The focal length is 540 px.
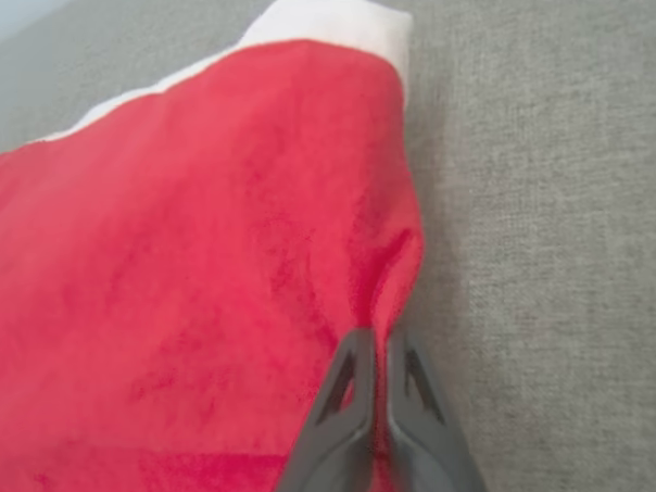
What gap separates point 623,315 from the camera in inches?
4.31

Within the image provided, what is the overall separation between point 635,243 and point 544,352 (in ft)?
0.106

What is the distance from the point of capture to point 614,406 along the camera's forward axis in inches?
4.05

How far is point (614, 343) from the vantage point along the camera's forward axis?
108 mm

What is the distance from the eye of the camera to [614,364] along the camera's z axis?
0.106 metres

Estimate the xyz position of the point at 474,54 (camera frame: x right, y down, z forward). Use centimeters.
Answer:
(4.5, -5.8, 16.7)

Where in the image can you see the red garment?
(116,332)

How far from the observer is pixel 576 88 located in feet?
0.463

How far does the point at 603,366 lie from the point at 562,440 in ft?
0.061

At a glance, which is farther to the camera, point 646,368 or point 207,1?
point 207,1

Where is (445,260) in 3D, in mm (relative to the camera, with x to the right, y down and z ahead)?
(32, 3, 141)

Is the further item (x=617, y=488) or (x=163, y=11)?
(x=163, y=11)

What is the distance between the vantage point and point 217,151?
16.3cm

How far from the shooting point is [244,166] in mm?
158

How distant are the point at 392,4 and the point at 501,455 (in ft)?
0.526

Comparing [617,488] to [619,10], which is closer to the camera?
[617,488]

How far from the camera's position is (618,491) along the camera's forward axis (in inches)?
3.77

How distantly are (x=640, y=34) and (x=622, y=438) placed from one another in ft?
0.342
